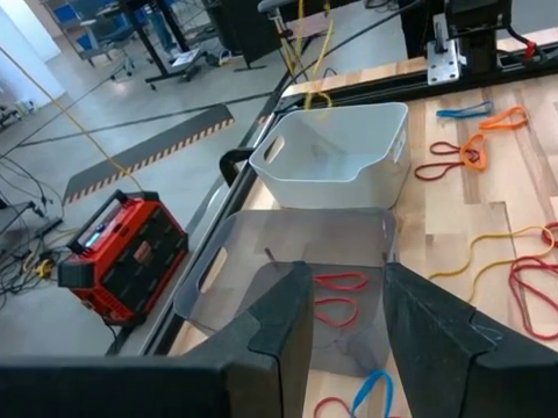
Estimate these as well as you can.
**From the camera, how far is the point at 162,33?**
It's about 4.88 meters away.

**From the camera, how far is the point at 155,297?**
It's about 1.80 meters away.

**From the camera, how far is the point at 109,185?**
It's about 3.08 meters away.

